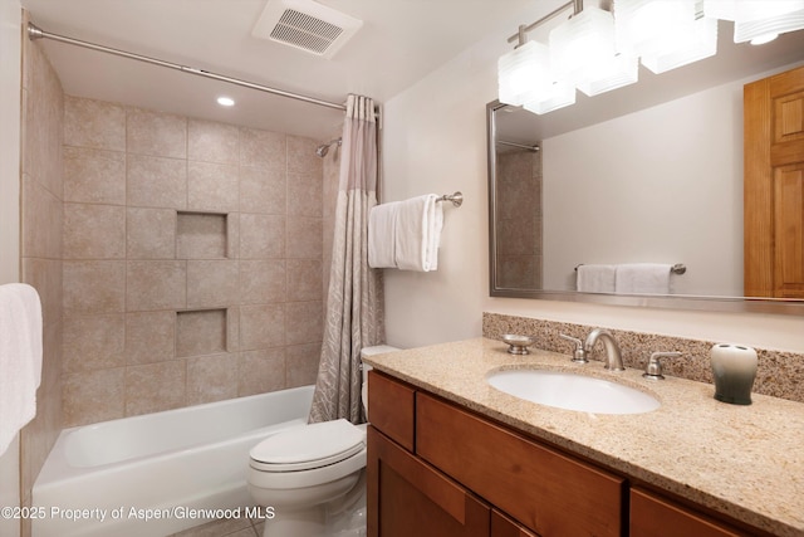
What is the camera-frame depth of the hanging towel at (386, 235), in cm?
198.6
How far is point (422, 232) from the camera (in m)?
1.76
